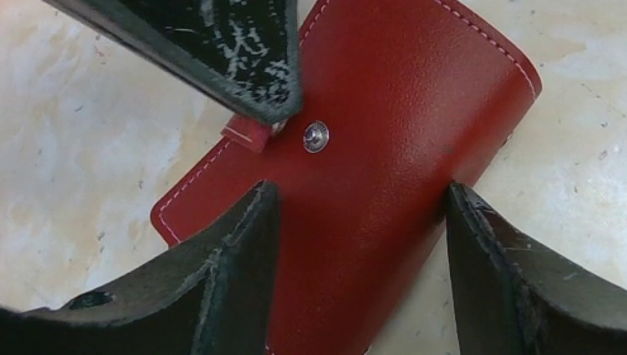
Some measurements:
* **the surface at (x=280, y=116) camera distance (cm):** 13.8
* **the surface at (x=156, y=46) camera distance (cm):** 10.7
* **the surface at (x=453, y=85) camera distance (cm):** 14.1
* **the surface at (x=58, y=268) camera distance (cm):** 20.4
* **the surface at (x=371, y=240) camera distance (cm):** 14.5
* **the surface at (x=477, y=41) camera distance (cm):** 14.1
